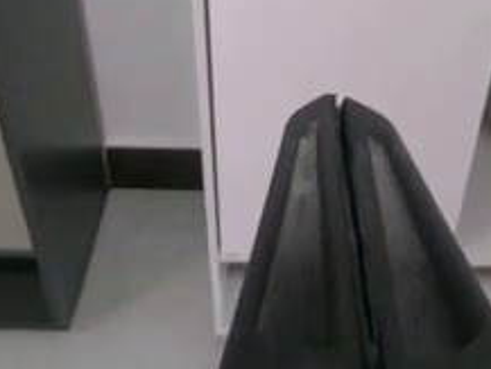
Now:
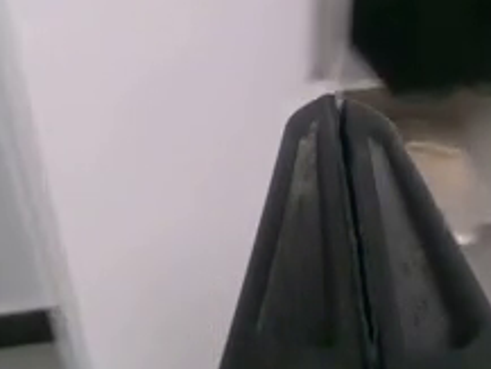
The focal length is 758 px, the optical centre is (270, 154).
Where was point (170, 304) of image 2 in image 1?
[321, 79]
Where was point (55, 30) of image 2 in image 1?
out of view
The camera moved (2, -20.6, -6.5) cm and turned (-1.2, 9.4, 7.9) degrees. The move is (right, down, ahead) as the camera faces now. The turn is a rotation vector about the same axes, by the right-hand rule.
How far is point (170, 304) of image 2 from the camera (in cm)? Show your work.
Match in image 1: (321, 79)
Lens distortion: small
With the camera's turn undone = (321, 79) rotated by (1.2, -9.4, -7.9) degrees = (185, 65)
Shift in y = 65 - 304 = -239 px
Pixels from centre = 65 - 154 = -89 px
Depth = (focal length * move down - pixels from centre * move ahead) / shift = (758 * (-20.6) - (-89) * (-6.5)) / (-239) = (-15614.8 - 578.5) / (-239) = -16193.3 / (-239) = 67.8 cm
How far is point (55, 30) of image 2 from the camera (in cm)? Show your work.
Match in image 1: out of view, so can't triangulate
Depth: about 48.5 cm
